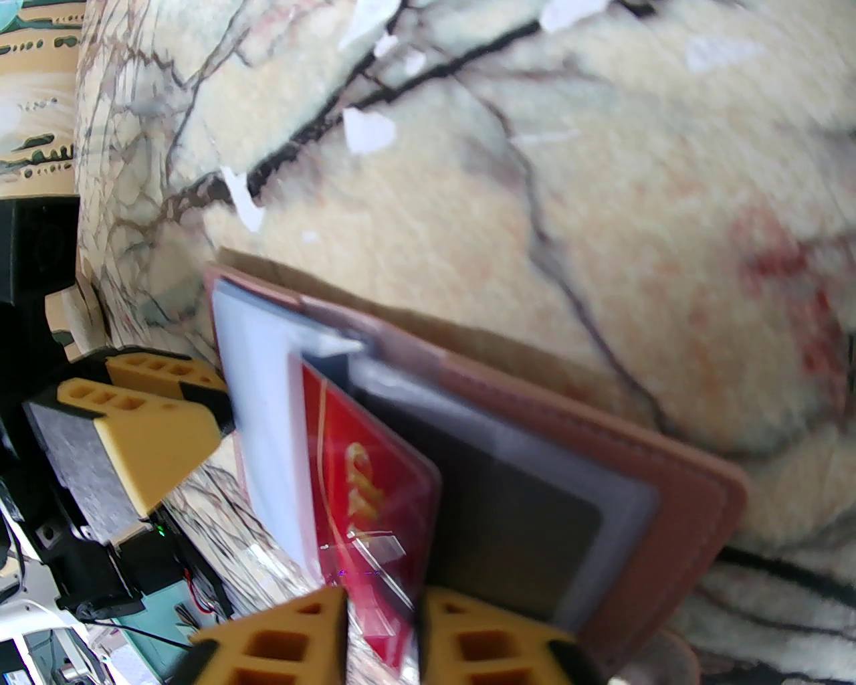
In an unaltered print of this photo, which half, left or right, should you tell a friend to check for the part of the card holder seen at (668, 494)?
[A] right [B] left
Answer:
A
To drag the card holder seen at (668, 494) toward the centre of the photo, which way should it be pulled, right or left?
[A] right [B] left
Answer:
B
